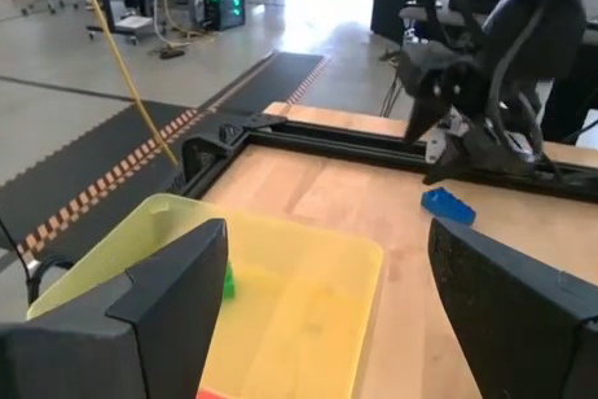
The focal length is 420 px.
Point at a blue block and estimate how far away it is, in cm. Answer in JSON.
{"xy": [439, 202], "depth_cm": 53.5}
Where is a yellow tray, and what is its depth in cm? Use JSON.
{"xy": [284, 353], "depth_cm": 36.6}
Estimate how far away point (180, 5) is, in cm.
492.5
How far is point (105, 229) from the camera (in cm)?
177.3
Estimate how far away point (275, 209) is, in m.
0.545
